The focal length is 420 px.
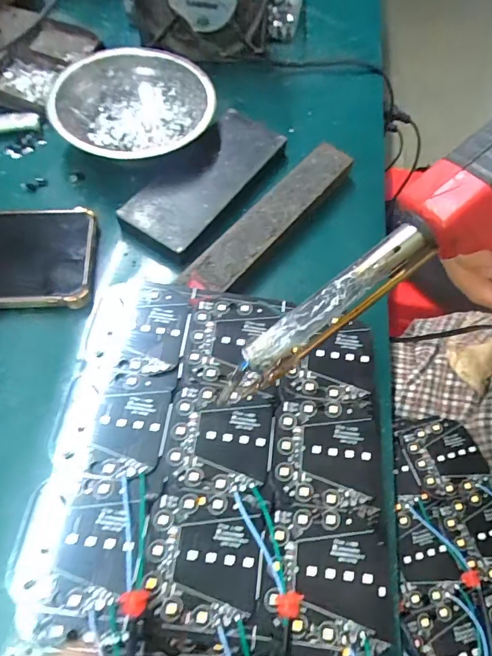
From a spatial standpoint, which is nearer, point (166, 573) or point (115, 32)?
point (166, 573)

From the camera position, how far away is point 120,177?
34.1 cm

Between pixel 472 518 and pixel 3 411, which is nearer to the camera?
pixel 3 411

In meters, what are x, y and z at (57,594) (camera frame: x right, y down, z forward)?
(-0.080, 0.113, 0.177)

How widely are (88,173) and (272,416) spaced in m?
0.25

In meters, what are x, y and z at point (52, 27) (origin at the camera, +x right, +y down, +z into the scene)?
(-0.182, -0.283, 0.395)

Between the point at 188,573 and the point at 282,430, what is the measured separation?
0.08m

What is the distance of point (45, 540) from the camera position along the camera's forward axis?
186mm

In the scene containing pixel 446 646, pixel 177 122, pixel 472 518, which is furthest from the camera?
pixel 177 122

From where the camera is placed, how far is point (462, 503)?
294mm

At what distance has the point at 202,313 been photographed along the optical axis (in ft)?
0.80

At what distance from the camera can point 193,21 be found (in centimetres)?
38.0

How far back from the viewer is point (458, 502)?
0.29 metres

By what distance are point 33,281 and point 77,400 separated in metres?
0.11

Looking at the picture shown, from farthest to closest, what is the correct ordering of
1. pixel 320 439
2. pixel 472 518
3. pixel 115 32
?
pixel 115 32 → pixel 472 518 → pixel 320 439

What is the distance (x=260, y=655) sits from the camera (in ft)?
0.58

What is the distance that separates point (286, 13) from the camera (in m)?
0.45

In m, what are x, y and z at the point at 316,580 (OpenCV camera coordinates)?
(0.031, 0.113, 0.187)

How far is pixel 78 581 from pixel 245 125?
13.43 inches

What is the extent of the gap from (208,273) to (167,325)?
6.2 cm

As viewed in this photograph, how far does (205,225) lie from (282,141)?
4.43 inches

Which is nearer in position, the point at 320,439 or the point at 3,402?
the point at 320,439

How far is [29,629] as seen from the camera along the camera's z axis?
173mm
